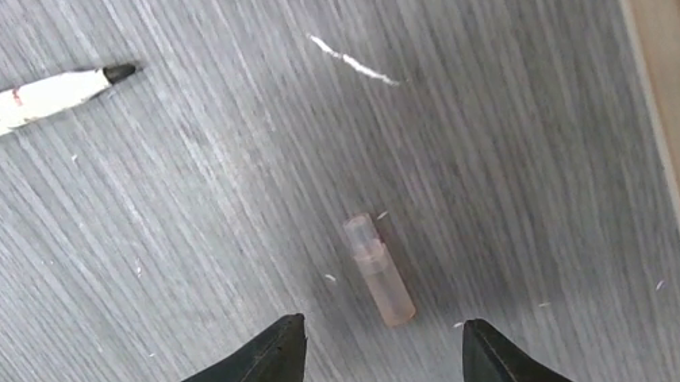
- the small translucent pinkish plastic cap depth: 16.0 centimetres
- the small translucent pinkish plastic cap width across: 1.1 centimetres
- the small translucent pinkish plastic cap seen at (379, 286) to the grey wood-grain table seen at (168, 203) dist: 6.5 centimetres
